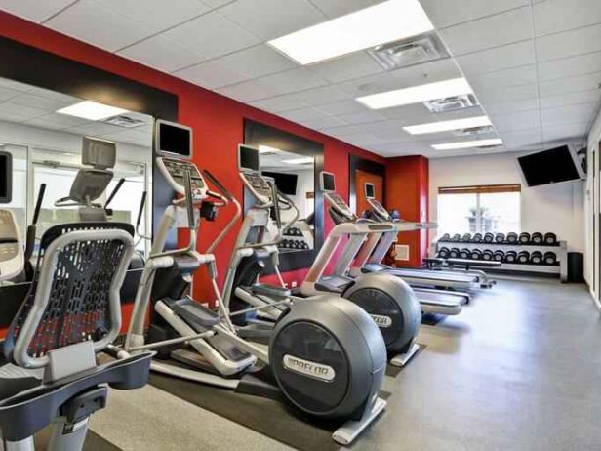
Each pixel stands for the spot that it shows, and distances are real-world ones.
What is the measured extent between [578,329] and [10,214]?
5854 millimetres

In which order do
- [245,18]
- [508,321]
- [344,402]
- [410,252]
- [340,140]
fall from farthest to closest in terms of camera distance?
[410,252], [340,140], [508,321], [245,18], [344,402]

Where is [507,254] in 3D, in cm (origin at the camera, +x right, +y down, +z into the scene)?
(486, 68, 948)

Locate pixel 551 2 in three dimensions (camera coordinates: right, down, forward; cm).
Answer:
(187, -166, 303)

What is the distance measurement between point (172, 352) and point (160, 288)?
60 cm

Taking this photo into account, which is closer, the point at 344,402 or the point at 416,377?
the point at 344,402

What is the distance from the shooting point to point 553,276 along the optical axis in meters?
9.09

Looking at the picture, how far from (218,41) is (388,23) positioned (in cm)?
152

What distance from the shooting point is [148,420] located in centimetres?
246

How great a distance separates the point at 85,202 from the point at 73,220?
1.49 ft

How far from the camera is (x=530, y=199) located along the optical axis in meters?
9.66

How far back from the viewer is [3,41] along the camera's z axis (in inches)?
116

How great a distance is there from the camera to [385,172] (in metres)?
10.4

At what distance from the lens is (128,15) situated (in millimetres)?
3039

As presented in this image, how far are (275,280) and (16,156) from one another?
383 cm

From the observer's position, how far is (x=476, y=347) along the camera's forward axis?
4184 millimetres

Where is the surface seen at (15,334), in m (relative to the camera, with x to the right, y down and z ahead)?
(-1.43, 0.55, 1.85)

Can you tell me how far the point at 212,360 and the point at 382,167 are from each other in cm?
810

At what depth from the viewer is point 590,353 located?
403 centimetres

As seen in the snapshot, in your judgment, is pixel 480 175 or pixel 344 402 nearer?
pixel 344 402

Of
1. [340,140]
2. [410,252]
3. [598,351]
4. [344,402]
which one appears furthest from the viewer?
[410,252]

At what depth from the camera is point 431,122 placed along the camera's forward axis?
666 cm

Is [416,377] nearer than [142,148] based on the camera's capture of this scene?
Yes
